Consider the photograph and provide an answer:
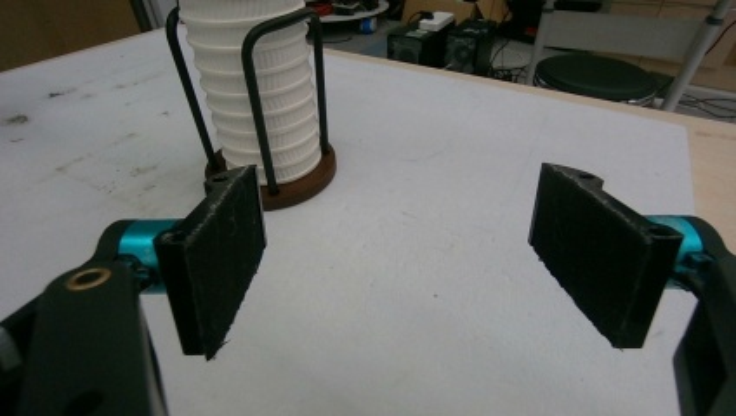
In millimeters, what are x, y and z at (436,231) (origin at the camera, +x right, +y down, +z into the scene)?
(48, 17, 263)

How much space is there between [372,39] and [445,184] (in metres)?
2.769

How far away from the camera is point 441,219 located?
10.72 inches

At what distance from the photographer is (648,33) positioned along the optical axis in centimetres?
152.8

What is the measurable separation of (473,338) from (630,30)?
1882 millimetres

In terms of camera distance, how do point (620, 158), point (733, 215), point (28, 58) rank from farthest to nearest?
point (28, 58)
point (620, 158)
point (733, 215)

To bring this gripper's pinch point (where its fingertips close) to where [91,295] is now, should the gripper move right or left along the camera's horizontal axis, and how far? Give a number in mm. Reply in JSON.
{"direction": "left", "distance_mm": 53}

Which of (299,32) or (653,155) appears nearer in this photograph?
(299,32)

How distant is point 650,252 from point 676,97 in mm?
1964

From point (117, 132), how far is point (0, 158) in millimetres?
96

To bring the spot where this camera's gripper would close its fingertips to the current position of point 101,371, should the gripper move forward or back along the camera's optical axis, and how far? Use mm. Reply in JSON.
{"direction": "back", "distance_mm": 64}

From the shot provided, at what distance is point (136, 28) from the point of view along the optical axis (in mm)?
1861

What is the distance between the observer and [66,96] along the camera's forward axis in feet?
1.489

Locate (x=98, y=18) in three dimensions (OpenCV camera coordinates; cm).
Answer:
(-123.2, -86.5, 170.9)

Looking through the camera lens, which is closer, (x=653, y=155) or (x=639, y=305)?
(x=639, y=305)

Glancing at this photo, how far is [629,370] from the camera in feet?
0.611

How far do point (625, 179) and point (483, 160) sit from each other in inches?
4.50

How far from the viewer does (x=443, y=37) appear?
5.607 feet

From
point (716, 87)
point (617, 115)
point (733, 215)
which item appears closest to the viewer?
point (733, 215)

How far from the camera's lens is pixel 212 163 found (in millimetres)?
300

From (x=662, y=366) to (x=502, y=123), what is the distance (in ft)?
0.839

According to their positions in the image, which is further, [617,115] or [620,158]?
[617,115]

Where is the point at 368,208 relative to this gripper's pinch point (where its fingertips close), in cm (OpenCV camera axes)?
(-0.8, -0.5, 17.0)

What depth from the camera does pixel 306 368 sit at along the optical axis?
0.189 metres

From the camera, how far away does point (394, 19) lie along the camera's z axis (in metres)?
3.201

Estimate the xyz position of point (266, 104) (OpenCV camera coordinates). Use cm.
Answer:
(-6.7, -6.7, 24.8)

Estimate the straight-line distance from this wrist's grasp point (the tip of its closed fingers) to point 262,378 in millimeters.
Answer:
122
